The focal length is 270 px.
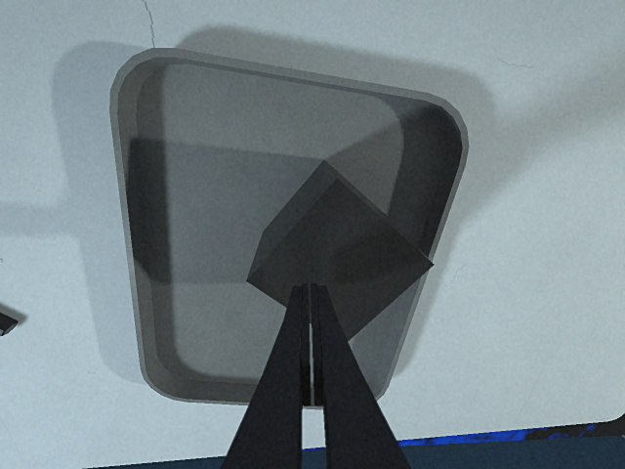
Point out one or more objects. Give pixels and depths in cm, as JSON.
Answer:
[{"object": "cube", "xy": [337, 251], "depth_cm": 9.5}, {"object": "tray", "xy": [235, 180], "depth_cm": 13.2}]

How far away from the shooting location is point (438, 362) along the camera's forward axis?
18.9 cm

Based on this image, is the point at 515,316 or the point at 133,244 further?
the point at 515,316

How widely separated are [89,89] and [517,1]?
0.185 m

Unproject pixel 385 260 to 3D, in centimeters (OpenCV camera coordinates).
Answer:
(2.6, 0.9, 9.7)

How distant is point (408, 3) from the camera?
0.111 meters

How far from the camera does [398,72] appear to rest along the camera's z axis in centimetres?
12.1

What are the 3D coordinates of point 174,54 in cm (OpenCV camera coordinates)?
(-5.1, -6.7, 10.1)

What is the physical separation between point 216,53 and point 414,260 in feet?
0.384

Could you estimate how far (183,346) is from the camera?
17.0 centimetres

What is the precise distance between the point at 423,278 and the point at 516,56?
11.0 cm

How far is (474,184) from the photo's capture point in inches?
5.57

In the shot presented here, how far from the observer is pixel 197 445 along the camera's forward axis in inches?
8.30

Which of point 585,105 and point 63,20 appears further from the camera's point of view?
point 585,105

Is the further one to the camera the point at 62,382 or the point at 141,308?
the point at 62,382

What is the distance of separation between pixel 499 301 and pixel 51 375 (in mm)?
293

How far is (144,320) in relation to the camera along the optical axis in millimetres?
149

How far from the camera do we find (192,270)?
150 mm
